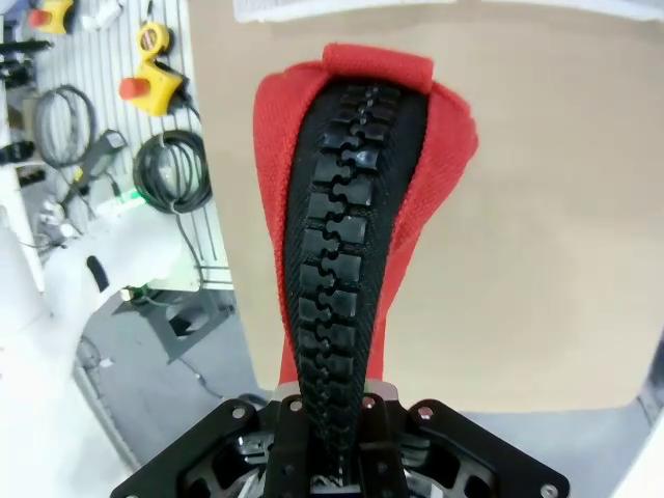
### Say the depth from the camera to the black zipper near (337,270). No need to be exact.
7 centimetres

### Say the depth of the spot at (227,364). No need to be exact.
188 centimetres

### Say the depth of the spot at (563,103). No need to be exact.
31 centimetres

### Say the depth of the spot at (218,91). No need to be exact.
41 centimetres

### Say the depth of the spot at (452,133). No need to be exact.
8 centimetres

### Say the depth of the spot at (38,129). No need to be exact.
68 centimetres

